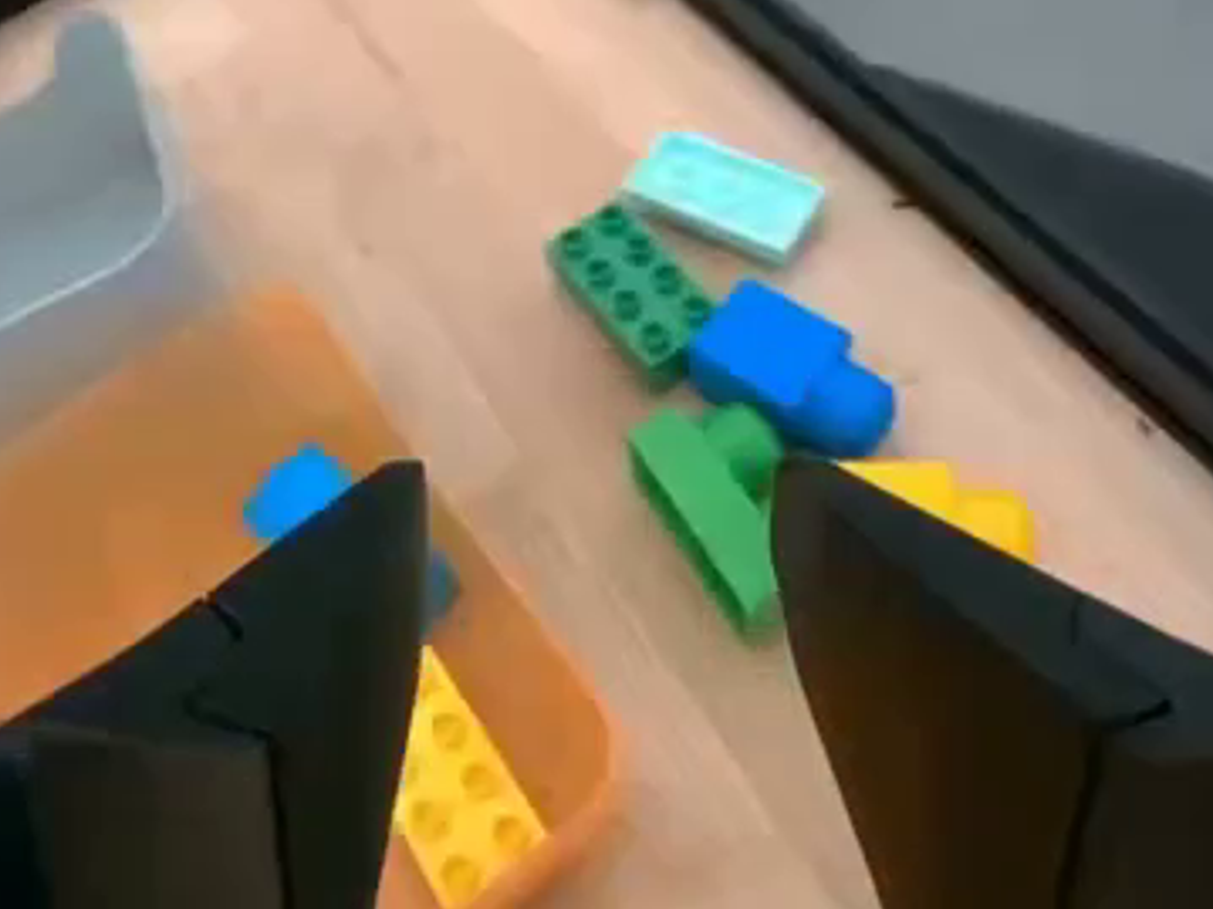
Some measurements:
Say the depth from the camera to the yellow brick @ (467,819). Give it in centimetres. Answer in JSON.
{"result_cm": 28}
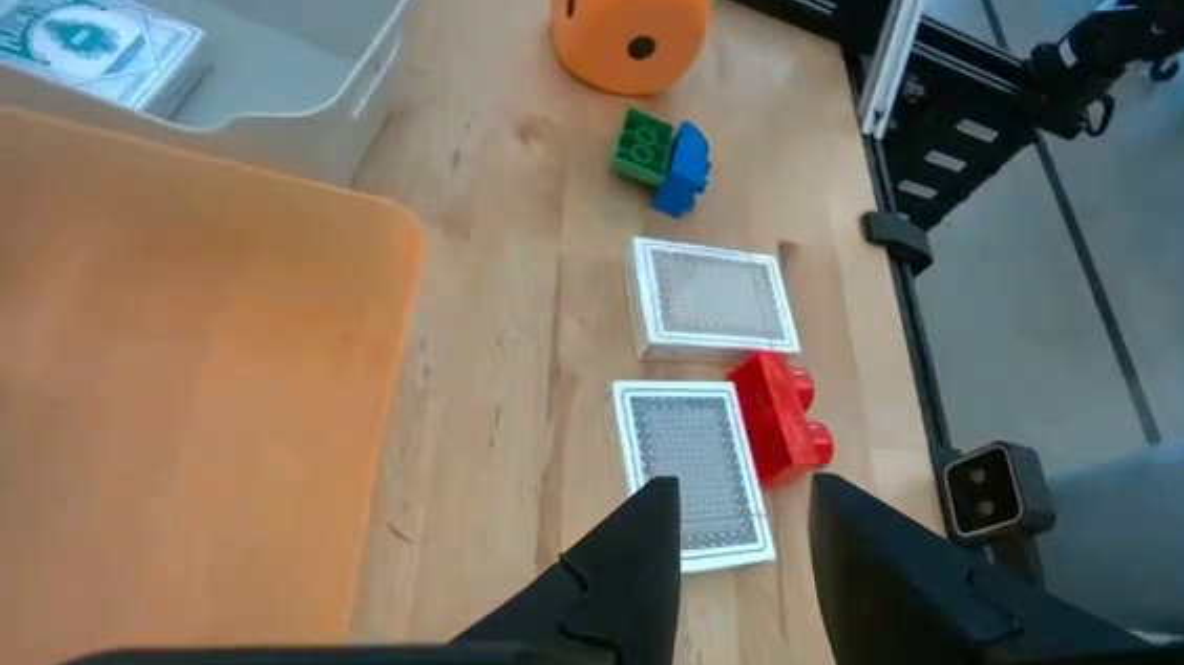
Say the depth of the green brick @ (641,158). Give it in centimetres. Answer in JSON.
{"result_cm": 40}
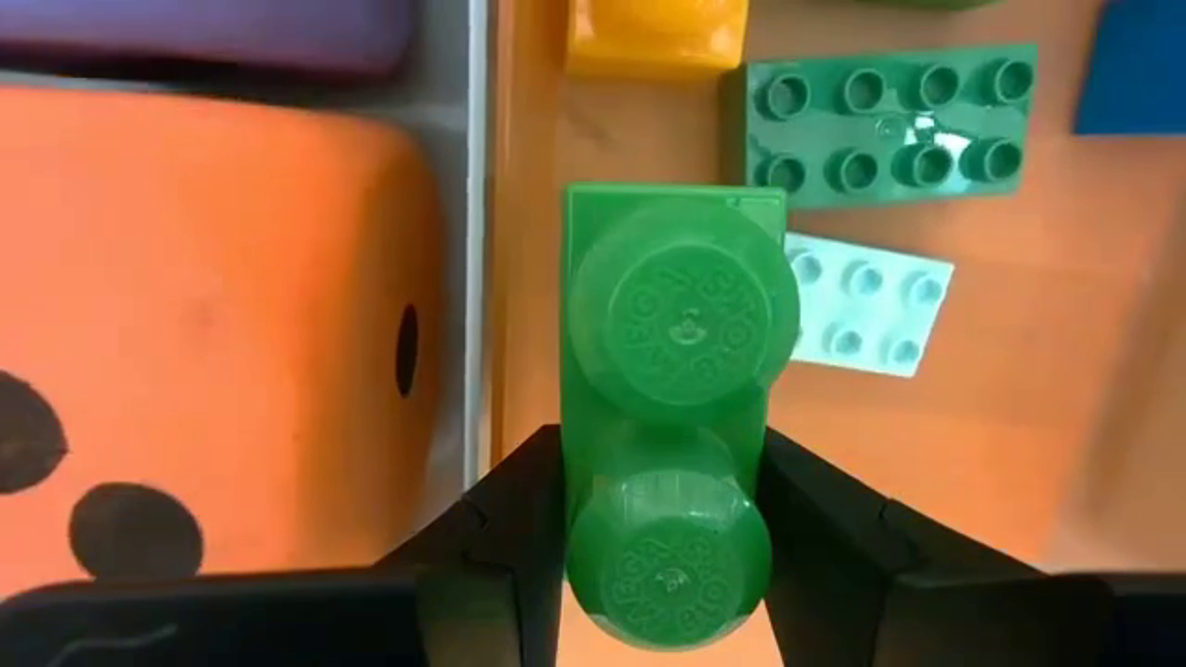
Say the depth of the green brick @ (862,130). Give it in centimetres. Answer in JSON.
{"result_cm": 13}
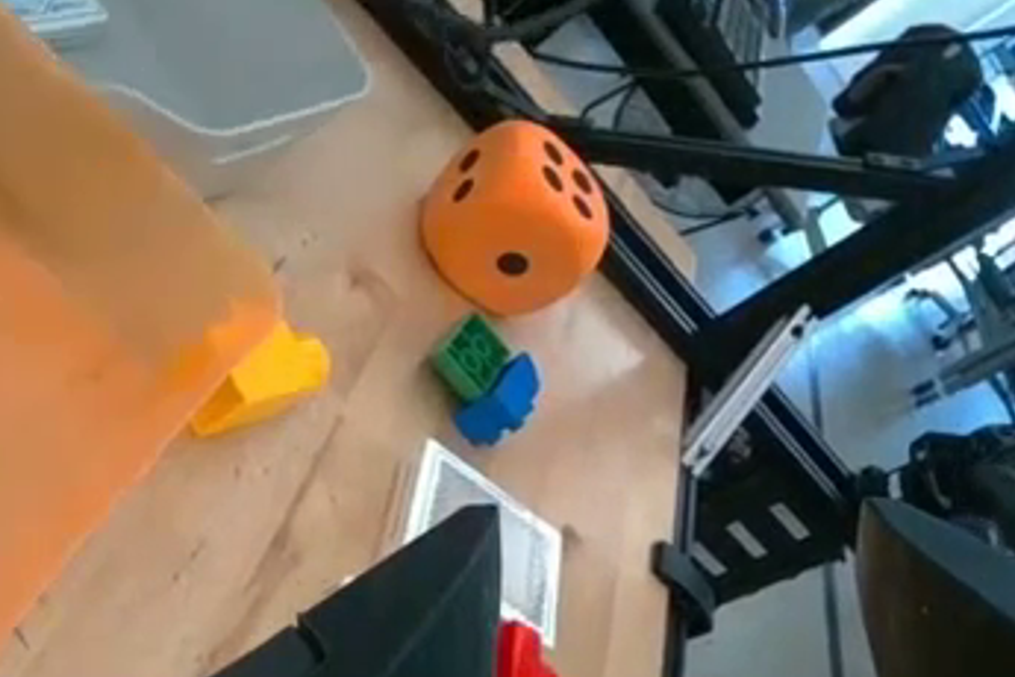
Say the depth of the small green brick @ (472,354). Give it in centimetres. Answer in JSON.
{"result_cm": 49}
